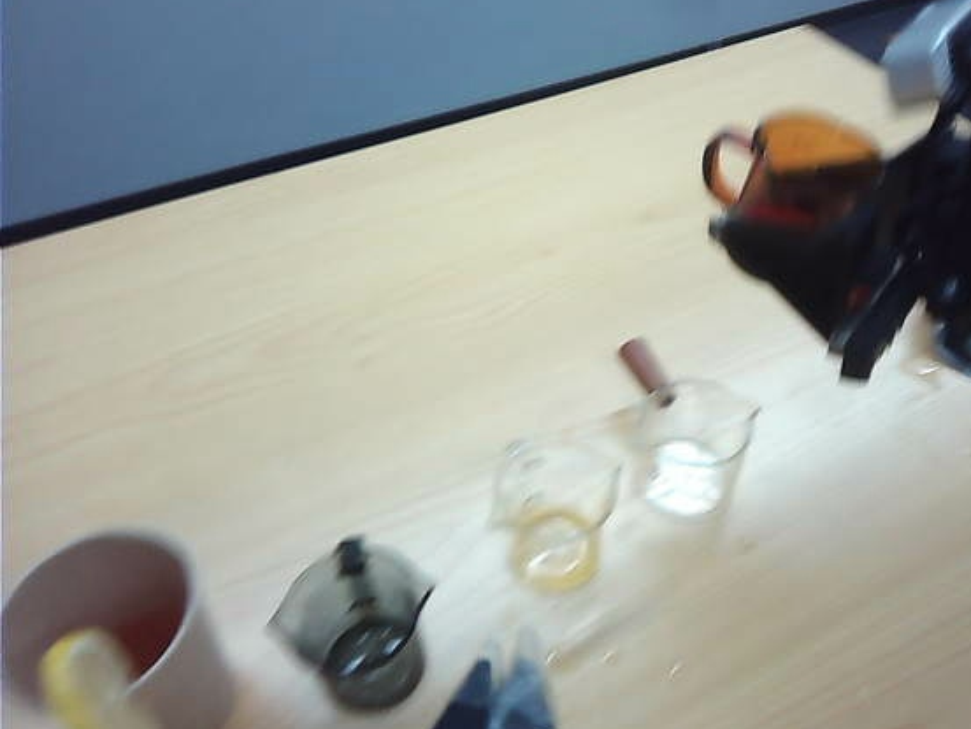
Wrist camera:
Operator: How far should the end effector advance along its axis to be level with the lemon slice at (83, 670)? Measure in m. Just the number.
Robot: 0.119
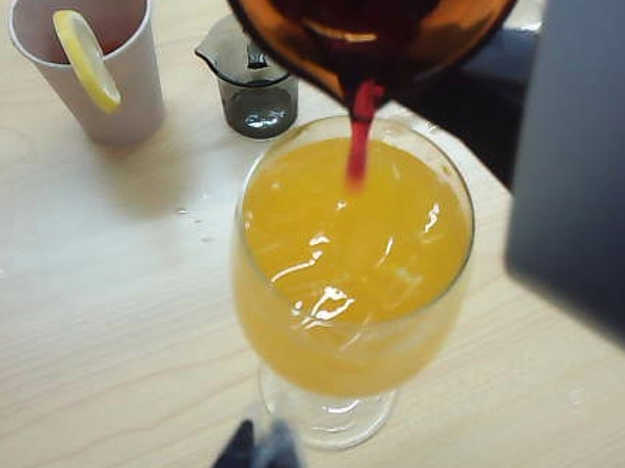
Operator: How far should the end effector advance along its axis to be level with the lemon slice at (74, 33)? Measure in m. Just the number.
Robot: 0.233
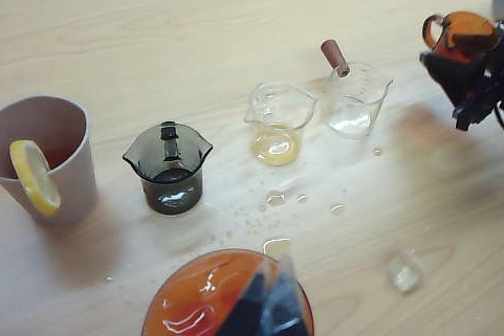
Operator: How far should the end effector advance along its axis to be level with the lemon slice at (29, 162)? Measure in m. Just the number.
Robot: 0.179
